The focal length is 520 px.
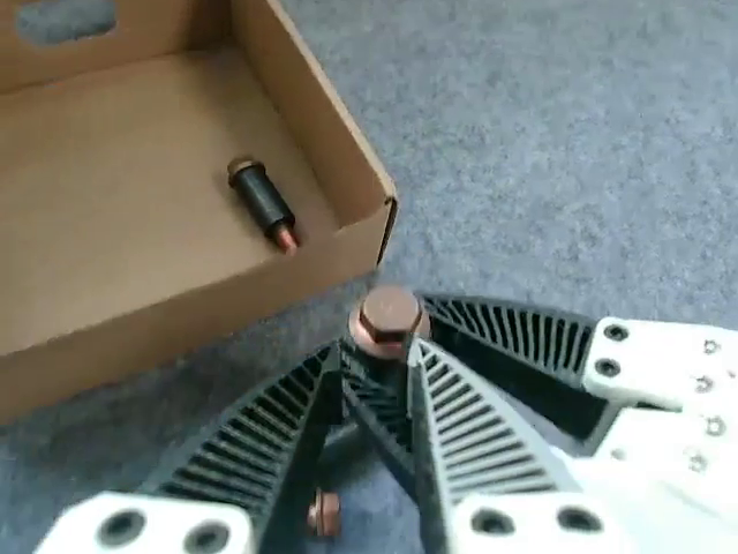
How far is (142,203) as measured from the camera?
10.43 inches

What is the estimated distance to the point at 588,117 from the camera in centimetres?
32.9

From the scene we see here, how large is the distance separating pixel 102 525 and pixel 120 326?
0.121 m

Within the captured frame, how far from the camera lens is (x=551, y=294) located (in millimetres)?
268

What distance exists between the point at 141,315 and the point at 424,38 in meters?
0.264

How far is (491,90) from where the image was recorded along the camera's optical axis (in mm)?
330

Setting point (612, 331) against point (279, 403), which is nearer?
point (279, 403)

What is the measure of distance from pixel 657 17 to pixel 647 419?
0.377 m

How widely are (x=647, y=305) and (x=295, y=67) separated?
8.48 inches

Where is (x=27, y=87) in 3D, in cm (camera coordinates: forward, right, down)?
(28.7, -18.8, -10.4)

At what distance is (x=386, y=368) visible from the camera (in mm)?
127

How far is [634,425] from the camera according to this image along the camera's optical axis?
4.79 inches

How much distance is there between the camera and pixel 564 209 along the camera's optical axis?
0.294 m

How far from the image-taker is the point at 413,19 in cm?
35.3

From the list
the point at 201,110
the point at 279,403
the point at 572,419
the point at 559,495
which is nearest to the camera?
the point at 559,495

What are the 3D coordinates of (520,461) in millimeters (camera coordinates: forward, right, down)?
(85, 25, 30)

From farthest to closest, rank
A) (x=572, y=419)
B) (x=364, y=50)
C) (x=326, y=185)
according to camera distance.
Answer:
(x=364, y=50), (x=326, y=185), (x=572, y=419)

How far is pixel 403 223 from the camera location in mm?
277

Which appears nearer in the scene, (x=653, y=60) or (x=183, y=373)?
(x=183, y=373)

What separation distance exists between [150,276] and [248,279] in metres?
0.078

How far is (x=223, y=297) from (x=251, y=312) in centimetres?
3.0

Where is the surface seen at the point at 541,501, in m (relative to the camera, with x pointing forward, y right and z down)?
(0.074, 0.025, 0.032)
